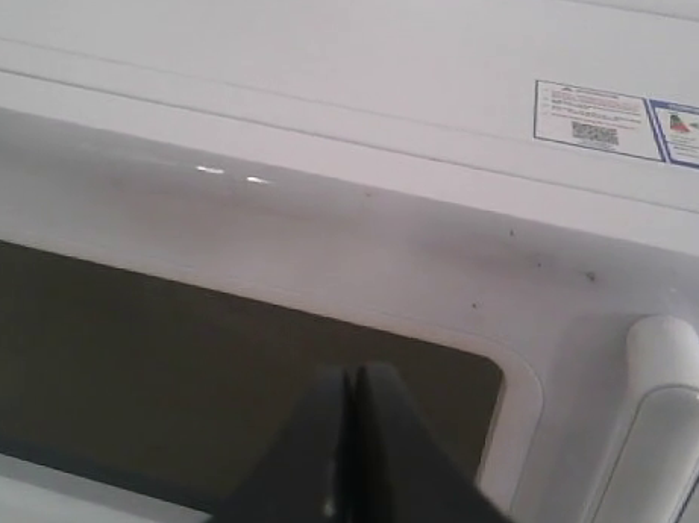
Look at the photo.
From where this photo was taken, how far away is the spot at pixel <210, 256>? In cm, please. Its depth is about 24.9 cm.
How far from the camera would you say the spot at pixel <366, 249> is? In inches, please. 9.1 in from the camera.
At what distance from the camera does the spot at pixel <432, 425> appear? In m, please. I'd say 0.268 m.
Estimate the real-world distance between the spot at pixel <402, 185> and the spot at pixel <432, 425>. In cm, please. About 9.3 cm apart.
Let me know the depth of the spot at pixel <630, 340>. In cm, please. 21.5 cm.
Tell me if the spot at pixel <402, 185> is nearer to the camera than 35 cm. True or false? true
